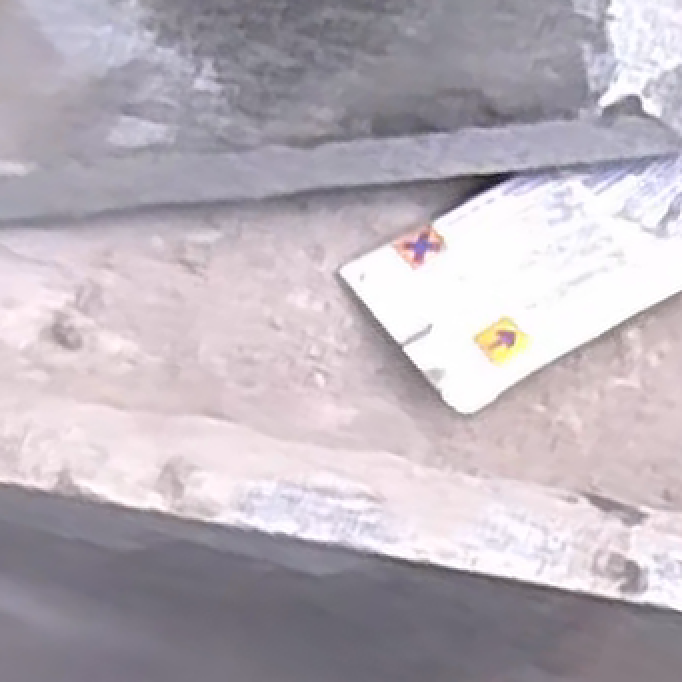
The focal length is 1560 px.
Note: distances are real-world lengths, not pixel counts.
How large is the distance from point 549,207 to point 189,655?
105.6 centimetres

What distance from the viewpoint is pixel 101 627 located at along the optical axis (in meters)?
1.32

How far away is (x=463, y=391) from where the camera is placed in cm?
30.9

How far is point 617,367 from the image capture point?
326 millimetres

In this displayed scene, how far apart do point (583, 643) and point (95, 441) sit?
45.10 inches

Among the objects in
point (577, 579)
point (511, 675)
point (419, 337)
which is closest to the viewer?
point (577, 579)

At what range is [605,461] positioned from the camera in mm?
319

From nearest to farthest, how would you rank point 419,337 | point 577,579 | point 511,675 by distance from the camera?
point 577,579 → point 419,337 → point 511,675

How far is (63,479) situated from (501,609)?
1120mm

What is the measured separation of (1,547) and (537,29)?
3.427 feet

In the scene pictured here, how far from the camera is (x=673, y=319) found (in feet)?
1.09

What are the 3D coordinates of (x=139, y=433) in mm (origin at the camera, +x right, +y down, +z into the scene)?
(-35, 16, 271)

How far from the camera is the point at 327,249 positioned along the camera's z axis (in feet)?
1.10

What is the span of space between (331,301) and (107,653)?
1037 mm

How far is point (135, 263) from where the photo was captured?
0.33m

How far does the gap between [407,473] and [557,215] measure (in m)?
0.08

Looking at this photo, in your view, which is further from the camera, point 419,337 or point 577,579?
point 419,337

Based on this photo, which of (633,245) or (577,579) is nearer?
(577,579)

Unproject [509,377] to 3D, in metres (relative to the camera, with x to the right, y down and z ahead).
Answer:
(0.033, 0.007, 0.310)

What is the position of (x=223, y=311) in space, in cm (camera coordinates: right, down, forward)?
(-2.5, -0.6, 32.7)

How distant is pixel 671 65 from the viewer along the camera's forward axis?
0.33m

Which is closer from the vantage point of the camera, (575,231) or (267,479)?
(267,479)

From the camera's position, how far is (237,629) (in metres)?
1.33
